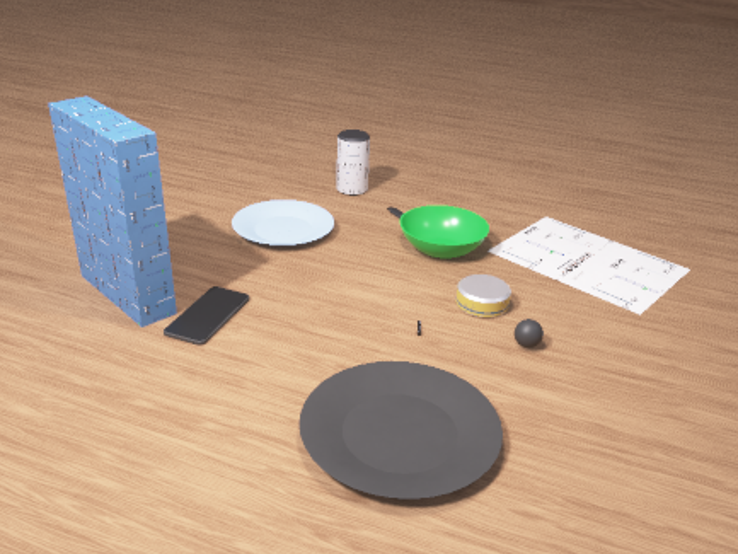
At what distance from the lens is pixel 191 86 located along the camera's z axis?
2155mm

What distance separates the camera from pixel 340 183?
1.537 meters

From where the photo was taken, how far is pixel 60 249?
1.294 meters

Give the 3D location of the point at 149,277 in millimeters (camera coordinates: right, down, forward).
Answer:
(-318, 0, 1073)

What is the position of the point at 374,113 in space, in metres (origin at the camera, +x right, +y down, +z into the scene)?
(0.014, -0.440, 2.013)

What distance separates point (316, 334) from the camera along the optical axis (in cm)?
110.3

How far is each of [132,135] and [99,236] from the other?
19.7 centimetres

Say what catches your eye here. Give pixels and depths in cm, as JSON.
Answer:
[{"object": "can", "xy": [353, 162], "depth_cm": 150.2}, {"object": "plate", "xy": [283, 222], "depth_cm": 141.4}]

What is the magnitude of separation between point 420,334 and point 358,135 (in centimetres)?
54.7

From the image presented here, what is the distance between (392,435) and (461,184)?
32.46 inches

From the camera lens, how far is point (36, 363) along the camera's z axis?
3.332 feet

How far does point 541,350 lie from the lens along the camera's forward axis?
1.093m

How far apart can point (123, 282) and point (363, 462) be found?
47.0 centimetres

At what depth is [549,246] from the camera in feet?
4.537

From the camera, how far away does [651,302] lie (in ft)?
4.013
